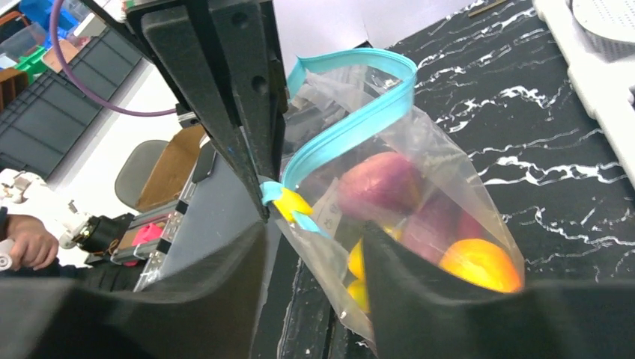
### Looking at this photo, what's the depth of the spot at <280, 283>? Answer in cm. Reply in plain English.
Looking through the camera, the spot at <280, 283> is about 46.8 centimeters away.

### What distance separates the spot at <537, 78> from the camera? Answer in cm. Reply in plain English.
From the viewpoint of this photo, the spot at <537, 78> is 39.0 centimeters away.

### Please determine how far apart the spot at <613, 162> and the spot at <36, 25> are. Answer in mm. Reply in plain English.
The spot at <613, 162> and the spot at <36, 25> are 2958 millimeters apart.

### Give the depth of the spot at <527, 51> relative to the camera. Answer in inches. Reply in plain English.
The camera sees the spot at <527, 51> at a depth of 16.7 inches.

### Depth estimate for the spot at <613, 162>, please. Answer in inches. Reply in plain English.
The range from the camera to the spot at <613, 162> is 11.5 inches.

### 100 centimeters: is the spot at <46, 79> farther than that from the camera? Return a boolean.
true

